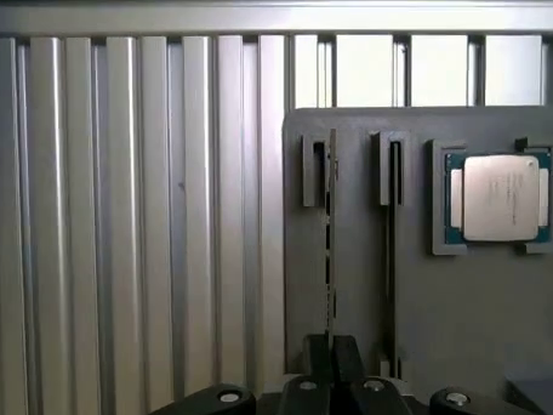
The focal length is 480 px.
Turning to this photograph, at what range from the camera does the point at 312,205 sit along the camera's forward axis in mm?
225

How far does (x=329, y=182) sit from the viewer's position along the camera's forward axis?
22.5 centimetres

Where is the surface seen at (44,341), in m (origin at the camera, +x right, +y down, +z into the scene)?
(-0.126, 0.073, 0.260)

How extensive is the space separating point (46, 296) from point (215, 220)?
10.0 cm

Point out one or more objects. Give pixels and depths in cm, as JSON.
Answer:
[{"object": "processor", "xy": [496, 195], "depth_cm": 23.0}, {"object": "grey holder plate", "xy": [473, 314], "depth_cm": 24.6}, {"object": "worktop", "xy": [121, 255], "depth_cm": 25.8}]

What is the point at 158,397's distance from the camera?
0.26 meters

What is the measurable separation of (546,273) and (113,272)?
0.753 feet

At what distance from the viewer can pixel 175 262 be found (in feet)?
0.85

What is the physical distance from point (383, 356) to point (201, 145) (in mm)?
145

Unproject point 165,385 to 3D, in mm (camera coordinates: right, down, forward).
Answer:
(-60, 96, 259)

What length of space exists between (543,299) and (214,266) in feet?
0.57

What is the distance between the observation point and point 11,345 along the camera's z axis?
261 millimetres

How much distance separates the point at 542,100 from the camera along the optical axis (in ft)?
0.82

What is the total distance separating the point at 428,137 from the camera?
0.24 m

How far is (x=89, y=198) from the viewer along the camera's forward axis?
257 millimetres
